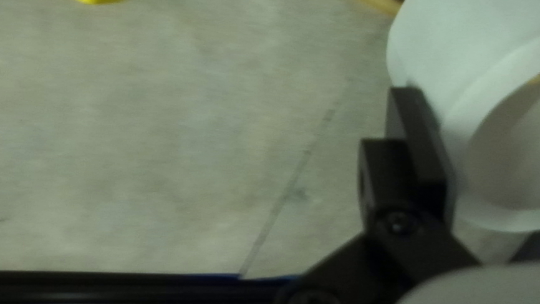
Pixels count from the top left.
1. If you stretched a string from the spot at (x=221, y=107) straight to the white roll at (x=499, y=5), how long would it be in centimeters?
33.0
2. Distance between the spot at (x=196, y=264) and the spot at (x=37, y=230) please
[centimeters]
13.5
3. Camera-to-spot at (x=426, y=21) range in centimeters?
14.7
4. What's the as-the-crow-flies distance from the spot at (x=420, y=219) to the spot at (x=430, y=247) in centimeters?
0.7
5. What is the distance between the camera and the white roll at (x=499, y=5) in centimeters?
13.3
